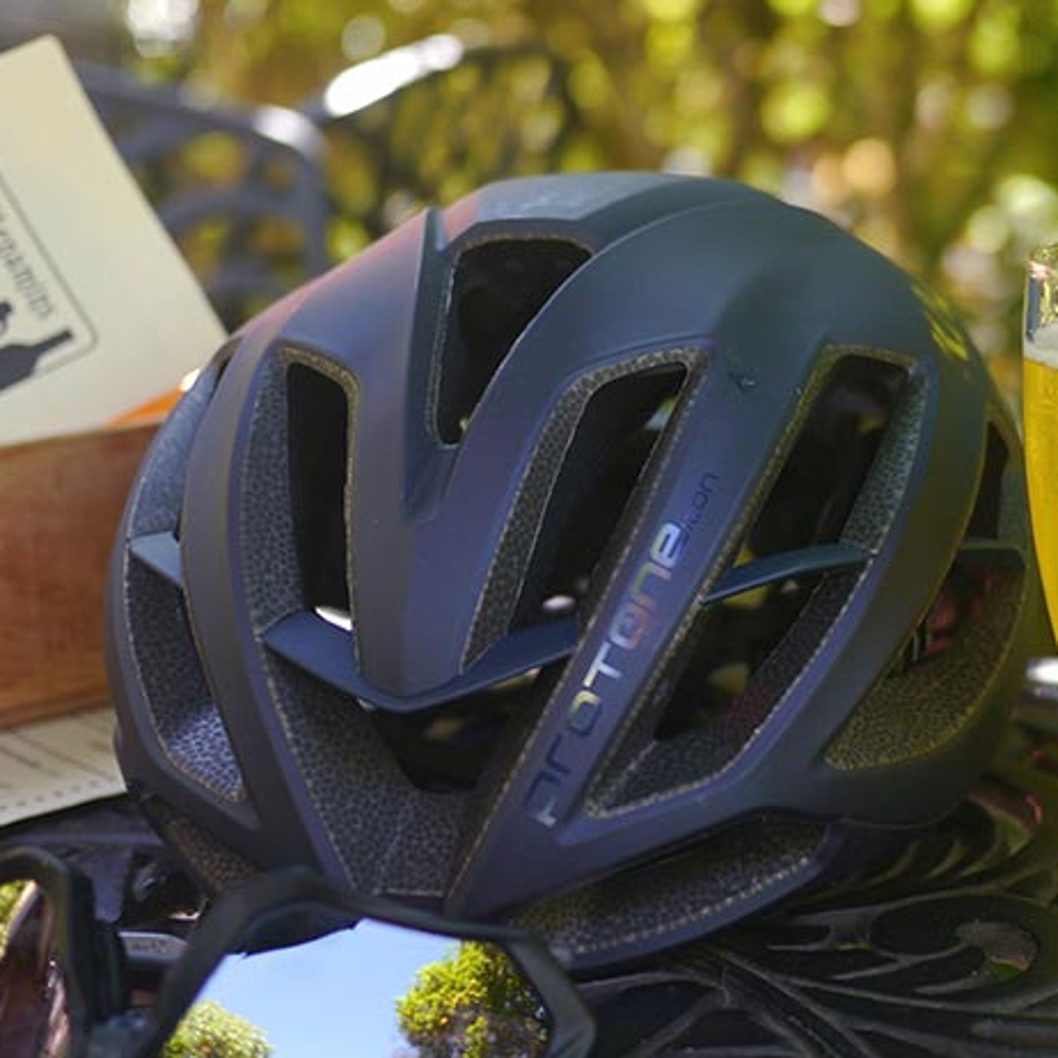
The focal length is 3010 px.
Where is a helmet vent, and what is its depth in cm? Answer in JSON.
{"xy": [770, 614], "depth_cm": 78.1}
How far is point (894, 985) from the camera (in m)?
0.632
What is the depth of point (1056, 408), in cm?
61.9
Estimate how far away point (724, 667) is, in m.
0.792
